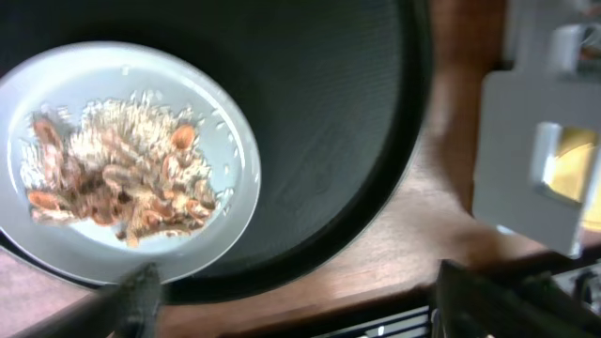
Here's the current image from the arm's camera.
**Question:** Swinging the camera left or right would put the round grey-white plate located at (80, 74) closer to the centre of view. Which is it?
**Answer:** Left.

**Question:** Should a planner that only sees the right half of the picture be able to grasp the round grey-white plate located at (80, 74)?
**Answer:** No.

